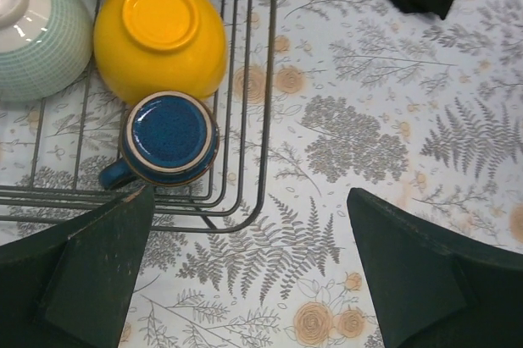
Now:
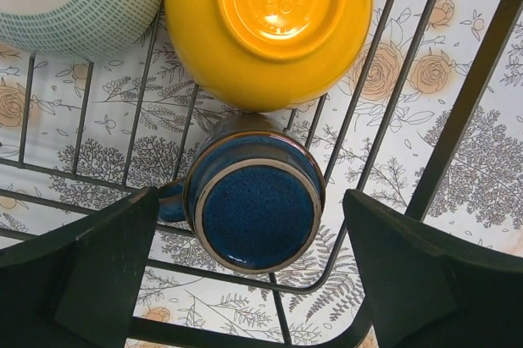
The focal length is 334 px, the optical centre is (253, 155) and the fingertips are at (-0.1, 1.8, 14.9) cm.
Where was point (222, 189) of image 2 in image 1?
[142, 116]
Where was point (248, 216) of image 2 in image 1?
[163, 132]
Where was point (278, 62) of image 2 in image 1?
[167, 52]
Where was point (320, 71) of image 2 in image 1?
[199, 61]
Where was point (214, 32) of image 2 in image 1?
[126, 45]
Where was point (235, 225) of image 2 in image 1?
[156, 140]
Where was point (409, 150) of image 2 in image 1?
[294, 134]
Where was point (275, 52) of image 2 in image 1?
[164, 46]
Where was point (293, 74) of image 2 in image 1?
[180, 62]
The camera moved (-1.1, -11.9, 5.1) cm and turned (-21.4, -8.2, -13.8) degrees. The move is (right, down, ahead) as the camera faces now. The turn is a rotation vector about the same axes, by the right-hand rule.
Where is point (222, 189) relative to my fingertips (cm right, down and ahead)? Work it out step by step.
Match in image 1: (142, 116)
Lens distortion: small
With the camera's turn undone = (142, 116) rotated by (21.4, 8.2, 13.8) degrees = (211, -41)
Disparity in y = -41 - 189 = -230 px
Pixels from centre = -41 - 155 = -196 px
Depth = (focal length · move down - pixels from centre · move ahead) / disparity = (334 · (-11.9) - (-196) · 5.1) / (-230) = (-3974.6 - (-999.6)) / (-230) = -2975 / (-230) = 12.9 cm
Right of the camera = (x - centre x) · depth / focal length = (222 - 253) · 12.9 / 334 = -1.2 cm
Down from the camera = (y - centre y) · depth / focal length = (189 - 155) · 12.9 / 334 = 1.3 cm
Offset = (right, down, depth) - fingertips = (-1.2, 1.3, 12.9) - (-0.1, 1.8, 14.9) = (-1.1, -0.5, -2.0) cm
Between the fingers? no
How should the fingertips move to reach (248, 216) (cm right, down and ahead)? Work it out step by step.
Match in image 1: (163, 132)
Lens distortion: small
With the camera's turn undone = (163, 132) rotated by (21.4, 8.2, 13.8) degrees = (230, -17)
Disparity in y = -17 - 216 = -233 px
Pixels from centre = -17 - 155 = -172 px
Depth = (focal length · move down - pixels from centre · move ahead) / disparity = (334 · (-11.9) - (-172) · 5.1) / (-233) = (-3974.6 - (-877.2)) / (-233) = -3097.4 / (-233) = 13.3 cm
Right of the camera = (x - centre x) · depth / focal length = (248 - 253) · 13.3 / 334 = -0.2 cm
Down from the camera = (y - centre y) · depth / focal length = (216 - 155) · 13.3 / 334 = 2.4 cm
Offset = (right, down, depth) - fingertips = (-0.2, 2.4, 13.3) - (-0.1, 1.8, 14.9) = (-0.1, 0.6, -1.6) cm
Between the fingers? yes
